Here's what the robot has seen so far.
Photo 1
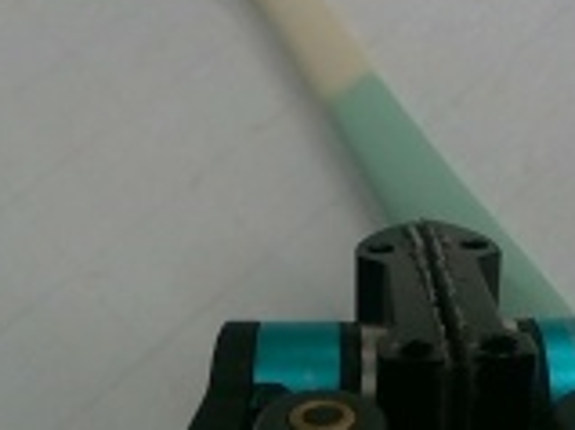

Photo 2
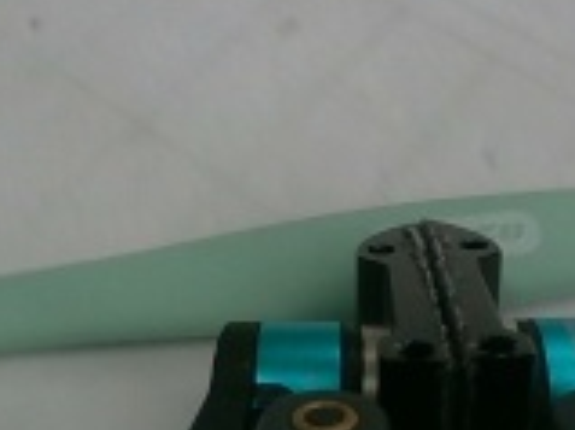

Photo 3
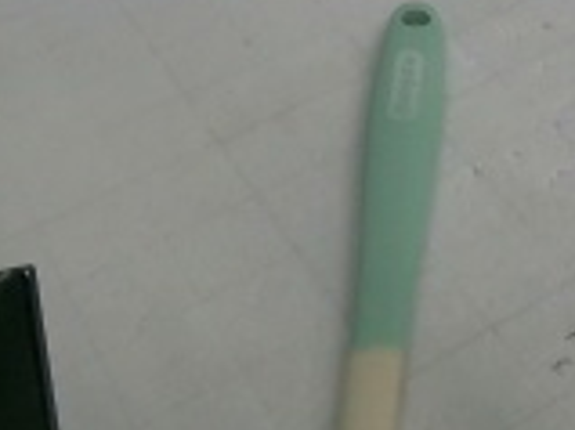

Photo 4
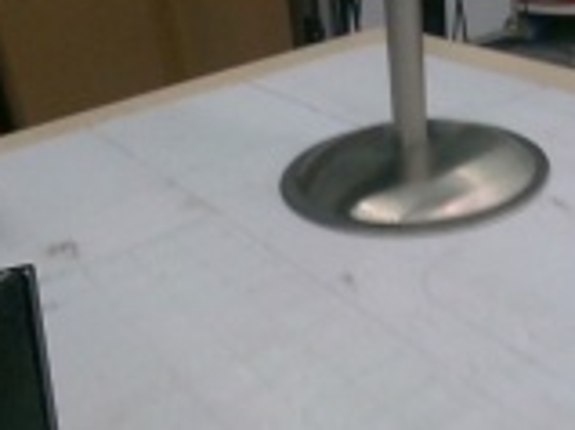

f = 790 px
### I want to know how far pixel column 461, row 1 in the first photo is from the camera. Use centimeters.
14.1 centimeters

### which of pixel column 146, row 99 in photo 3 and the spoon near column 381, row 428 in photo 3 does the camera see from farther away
pixel column 146, row 99 in photo 3

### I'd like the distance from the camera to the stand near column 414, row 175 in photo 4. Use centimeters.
41.6 centimeters

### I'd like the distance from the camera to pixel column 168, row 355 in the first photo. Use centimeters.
11.7 centimeters

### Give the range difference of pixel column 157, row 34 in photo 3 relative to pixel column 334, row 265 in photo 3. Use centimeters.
5.4 centimeters

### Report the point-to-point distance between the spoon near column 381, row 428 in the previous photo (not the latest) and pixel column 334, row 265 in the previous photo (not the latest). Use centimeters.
4.0 centimeters

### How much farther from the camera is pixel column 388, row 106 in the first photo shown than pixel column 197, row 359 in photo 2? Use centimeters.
3.5 centimeters

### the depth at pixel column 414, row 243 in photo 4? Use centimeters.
36.7 centimeters

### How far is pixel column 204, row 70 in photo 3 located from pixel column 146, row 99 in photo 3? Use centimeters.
1.8 centimeters

